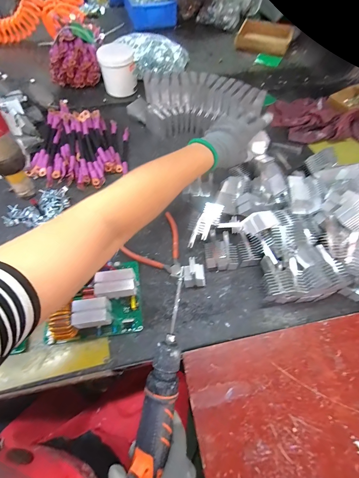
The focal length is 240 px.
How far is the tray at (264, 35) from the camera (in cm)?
86.4
